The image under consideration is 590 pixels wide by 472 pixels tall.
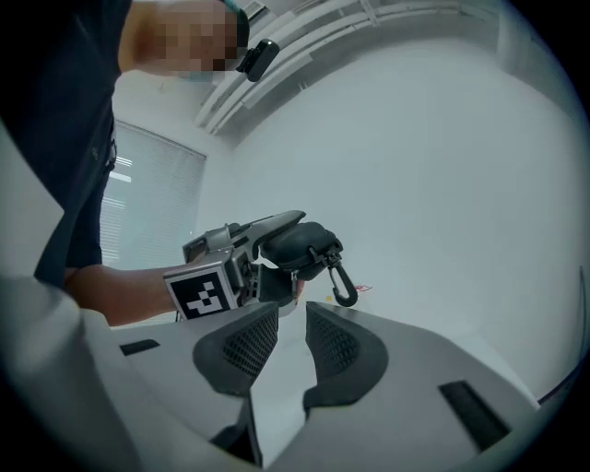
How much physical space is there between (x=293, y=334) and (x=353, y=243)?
51.6cm

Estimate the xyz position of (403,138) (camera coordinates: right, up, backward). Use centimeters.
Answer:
(50.0, 43.6, -46.6)

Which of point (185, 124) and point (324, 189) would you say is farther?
point (185, 124)

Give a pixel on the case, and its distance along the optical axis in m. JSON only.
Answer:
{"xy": [300, 241], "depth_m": 0.145}

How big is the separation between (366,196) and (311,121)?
2.376 feet

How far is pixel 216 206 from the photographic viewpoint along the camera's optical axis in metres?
1.29

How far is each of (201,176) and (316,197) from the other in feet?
4.12

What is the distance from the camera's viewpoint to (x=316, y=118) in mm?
802

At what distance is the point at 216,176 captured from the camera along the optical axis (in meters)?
1.35

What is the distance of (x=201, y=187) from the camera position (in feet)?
3.94

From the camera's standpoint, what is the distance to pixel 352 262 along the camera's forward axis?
0.54 m

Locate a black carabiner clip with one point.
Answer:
[343, 284]

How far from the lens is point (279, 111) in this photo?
1122 millimetres

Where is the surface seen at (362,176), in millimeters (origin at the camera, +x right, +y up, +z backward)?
(310, 258, -567)

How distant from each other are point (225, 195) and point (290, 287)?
1.50 metres

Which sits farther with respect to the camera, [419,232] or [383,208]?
[383,208]

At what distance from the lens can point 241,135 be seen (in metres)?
1.53

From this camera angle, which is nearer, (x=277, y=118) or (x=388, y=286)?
(x=388, y=286)

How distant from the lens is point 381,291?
448mm
